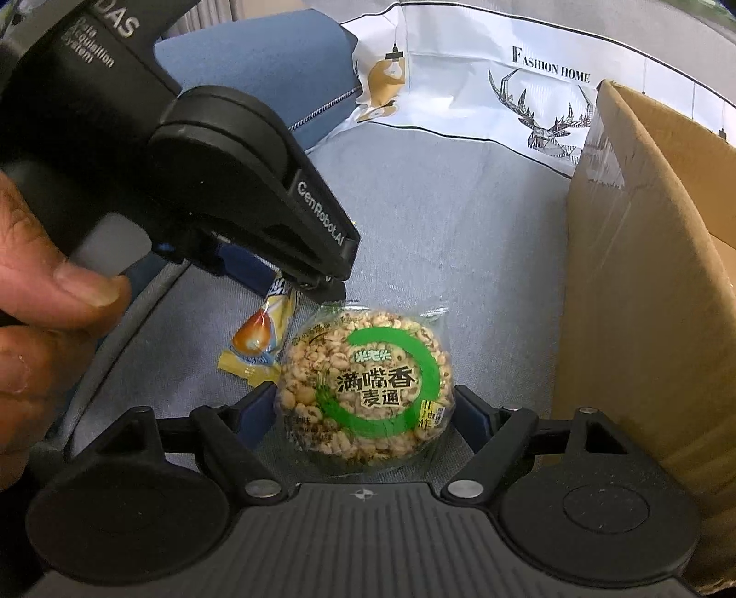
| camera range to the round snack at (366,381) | 0.114 m |
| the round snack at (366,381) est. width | 0.062 m |
